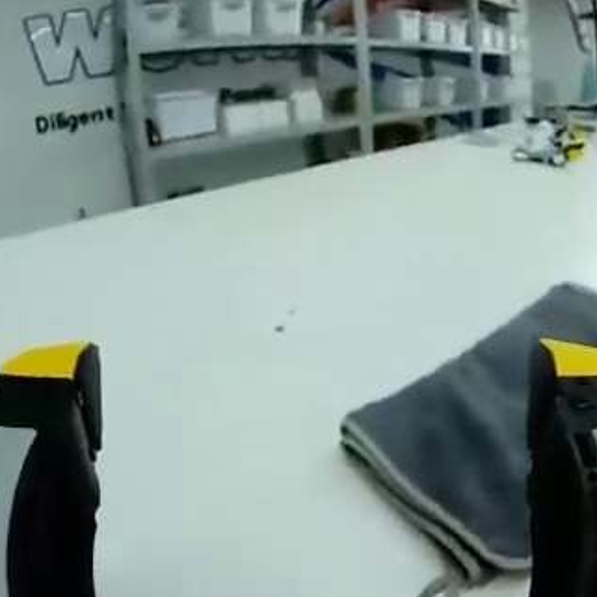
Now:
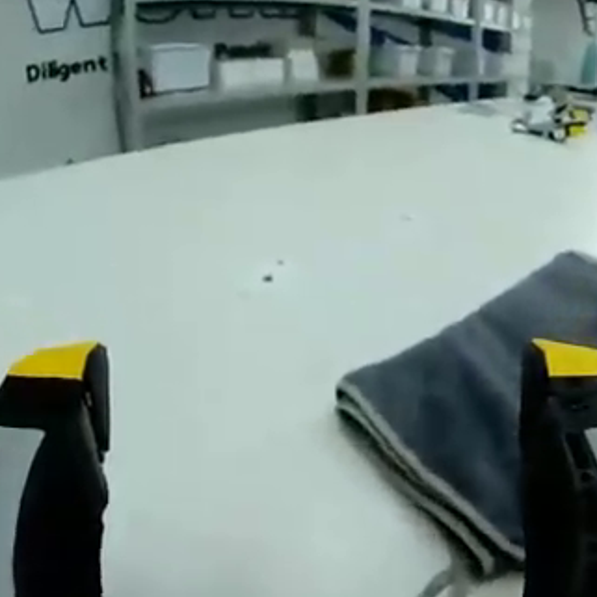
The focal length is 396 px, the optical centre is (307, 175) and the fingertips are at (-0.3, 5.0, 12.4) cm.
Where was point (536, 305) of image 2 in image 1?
[527, 340]
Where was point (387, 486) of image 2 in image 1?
[386, 510]
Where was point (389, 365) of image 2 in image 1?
[389, 402]
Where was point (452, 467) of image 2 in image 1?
[443, 490]
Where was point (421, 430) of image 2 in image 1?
[416, 459]
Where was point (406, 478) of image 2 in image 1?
[403, 502]
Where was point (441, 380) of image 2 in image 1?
[436, 413]
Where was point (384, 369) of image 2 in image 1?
[383, 406]
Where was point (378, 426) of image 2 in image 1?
[378, 458]
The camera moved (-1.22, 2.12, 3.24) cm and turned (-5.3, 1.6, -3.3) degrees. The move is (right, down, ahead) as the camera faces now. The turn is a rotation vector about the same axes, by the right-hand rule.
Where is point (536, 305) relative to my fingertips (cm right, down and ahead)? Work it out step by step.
Same point in image 1: (527, 340)
Lens distortion: large, but it mostly cancels out here
With the camera's turn undone = (527, 340) rotated by (5.3, -1.6, 3.3) degrees = (497, 308)
Parallax in x = 497 - 536 = -39 px
Pixels from centre = 497 - 307 = 190 px
Depth = (focal length * move right - pixels from centre * move ahead) / parallax = (396 * (-1.22) - 190 * 3.24) / (-39) = (-483.12 - 615.6) / (-39) = -1098.72 / (-39) = 28.2 cm
Right of the camera ~ 19.5 cm
Down from the camera ~ 11.1 cm
From the fingertips = (right, down, depth) - fingertips = (19.5, 11.1, 28.2) - (-0.3, 5.0, 12.4) = (19.8, 6.1, 15.8) cm
Would closing now pinch that exact spot? no
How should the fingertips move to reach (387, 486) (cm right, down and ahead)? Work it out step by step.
Same point in image 1: (386, 510)
Lens distortion: too large to triangulate
Depth by eye ~ 17.7 cm
Right of the camera ~ 4.8 cm
Down from the camera ~ 18.5 cm
From the fingertips = (right, down, depth) - fingertips = (4.8, 18.5, 17.7) - (-0.3, 5.0, 12.4) = (5.1, 13.5, 5.3) cm
Would closing now pinch that exact spot? no
